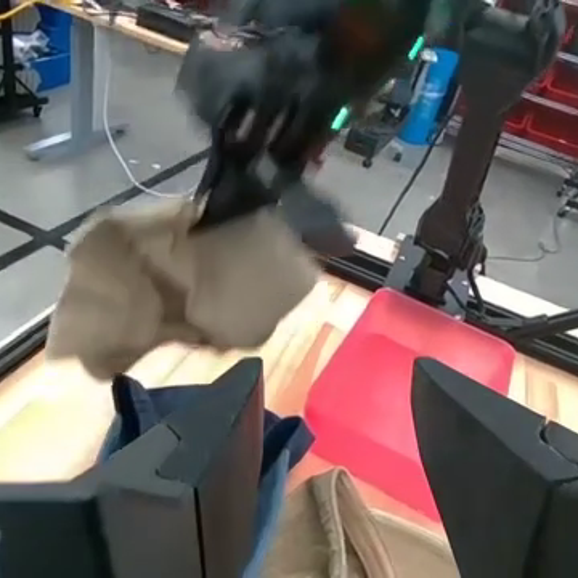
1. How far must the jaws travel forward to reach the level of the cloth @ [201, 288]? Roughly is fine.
27 centimeters
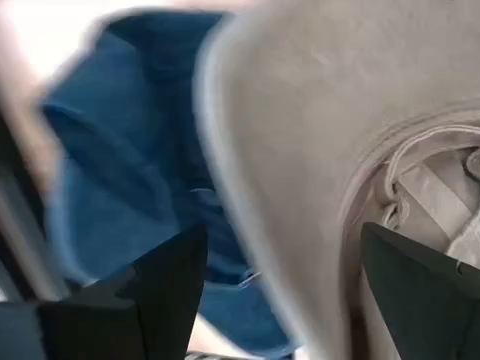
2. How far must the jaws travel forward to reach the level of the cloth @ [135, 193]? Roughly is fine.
5 centimeters
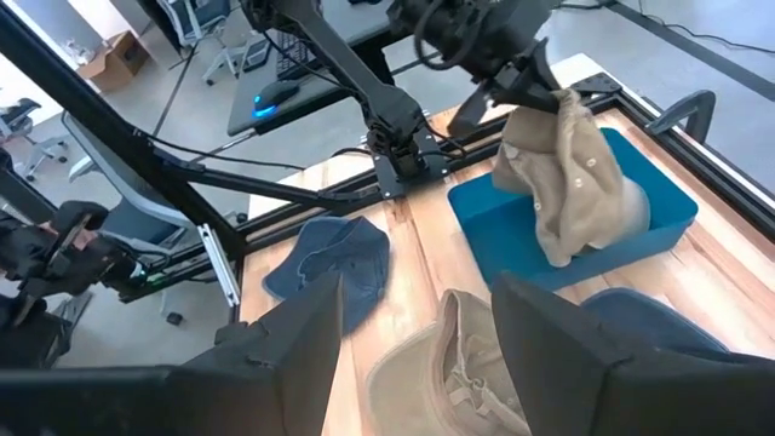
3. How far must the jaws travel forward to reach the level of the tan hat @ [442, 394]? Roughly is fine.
27 centimeters
